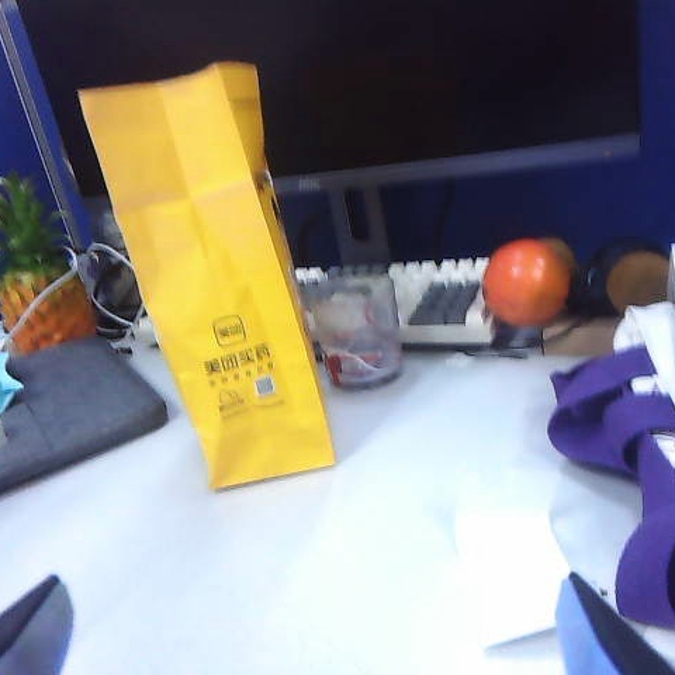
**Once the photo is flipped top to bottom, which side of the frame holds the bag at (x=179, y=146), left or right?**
left

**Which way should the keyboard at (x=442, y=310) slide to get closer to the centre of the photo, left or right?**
left

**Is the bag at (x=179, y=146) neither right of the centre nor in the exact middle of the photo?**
yes

